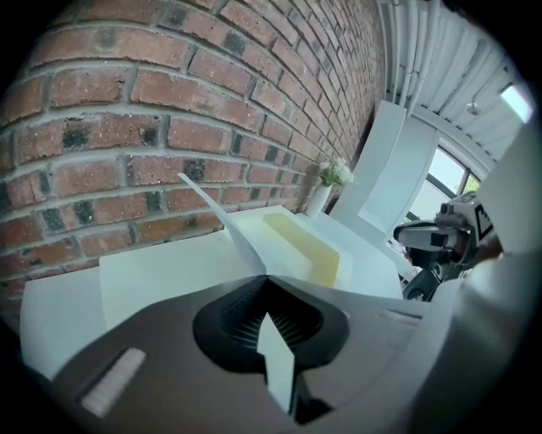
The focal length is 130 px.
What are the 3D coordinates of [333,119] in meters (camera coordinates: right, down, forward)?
(0.281, -0.409, 0.441)

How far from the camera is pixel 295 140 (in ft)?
1.163

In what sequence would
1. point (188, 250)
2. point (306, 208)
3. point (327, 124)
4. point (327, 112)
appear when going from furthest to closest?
1. point (306, 208)
2. point (327, 124)
3. point (327, 112)
4. point (188, 250)

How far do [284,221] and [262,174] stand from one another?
0.172m

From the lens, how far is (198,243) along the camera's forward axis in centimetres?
27.4

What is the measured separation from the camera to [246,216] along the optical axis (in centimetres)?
36.2

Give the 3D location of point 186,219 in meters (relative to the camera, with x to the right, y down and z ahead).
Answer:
(-0.172, 0.010, 0.242)

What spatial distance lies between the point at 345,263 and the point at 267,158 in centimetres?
35.2

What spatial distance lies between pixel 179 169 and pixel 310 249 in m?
0.379

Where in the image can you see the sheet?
(242,244)

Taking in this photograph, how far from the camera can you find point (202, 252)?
0.855 ft

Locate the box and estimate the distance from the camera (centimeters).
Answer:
[301, 247], 38.3 centimeters

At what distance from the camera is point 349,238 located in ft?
2.026

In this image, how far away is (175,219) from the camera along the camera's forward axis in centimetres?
22.4

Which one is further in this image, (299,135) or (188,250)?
(299,135)

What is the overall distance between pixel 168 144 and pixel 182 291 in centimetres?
23.9

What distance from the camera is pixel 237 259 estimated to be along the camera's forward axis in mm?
283

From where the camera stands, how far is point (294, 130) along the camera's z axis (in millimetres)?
327

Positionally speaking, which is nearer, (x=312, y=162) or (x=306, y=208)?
(x=312, y=162)
